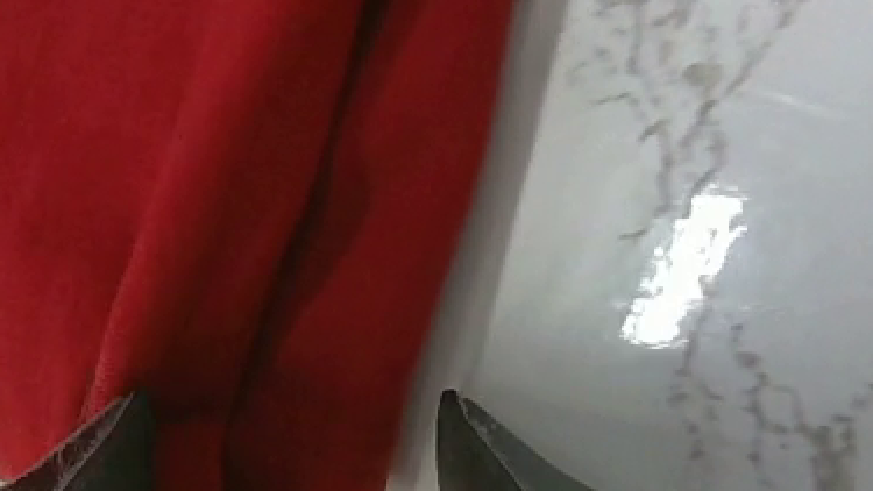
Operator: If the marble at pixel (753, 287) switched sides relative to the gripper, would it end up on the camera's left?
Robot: yes
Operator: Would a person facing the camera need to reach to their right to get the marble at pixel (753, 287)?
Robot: no
